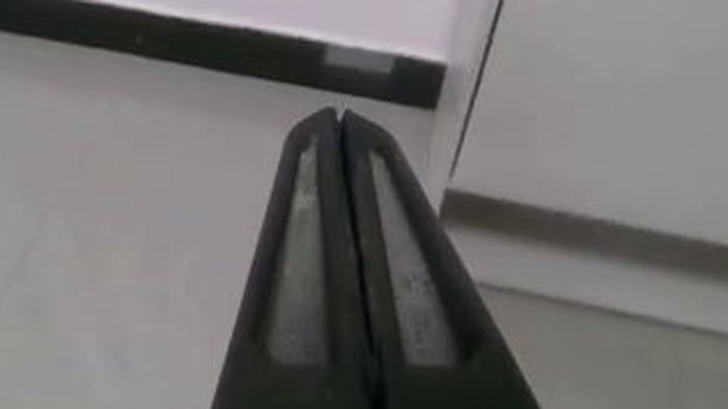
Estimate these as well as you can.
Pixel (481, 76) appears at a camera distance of 22.6 inches.
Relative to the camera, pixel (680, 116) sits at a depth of 23.0 inches.
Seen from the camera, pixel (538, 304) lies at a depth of 30.6 inches.
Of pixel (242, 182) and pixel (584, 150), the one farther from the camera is pixel (242, 182).
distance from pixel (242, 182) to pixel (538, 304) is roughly 13.1 inches
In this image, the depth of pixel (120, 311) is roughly 27.8 inches.
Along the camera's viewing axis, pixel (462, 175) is 25.8 inches out.
